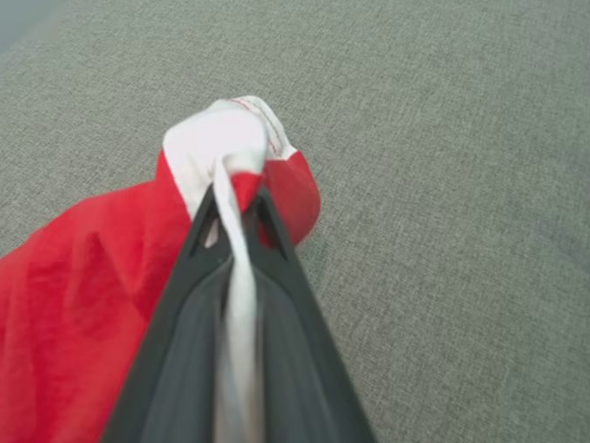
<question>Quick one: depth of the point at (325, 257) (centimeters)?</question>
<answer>20.1 centimeters</answer>
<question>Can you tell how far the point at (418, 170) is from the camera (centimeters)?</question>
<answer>22.7 centimeters</answer>
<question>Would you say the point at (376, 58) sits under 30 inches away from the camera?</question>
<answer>Yes</answer>
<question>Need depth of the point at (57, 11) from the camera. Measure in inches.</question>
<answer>12.8 inches</answer>
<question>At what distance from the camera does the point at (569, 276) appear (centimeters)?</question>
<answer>21.2 centimeters</answer>
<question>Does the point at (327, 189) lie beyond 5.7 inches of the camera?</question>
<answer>Yes</answer>
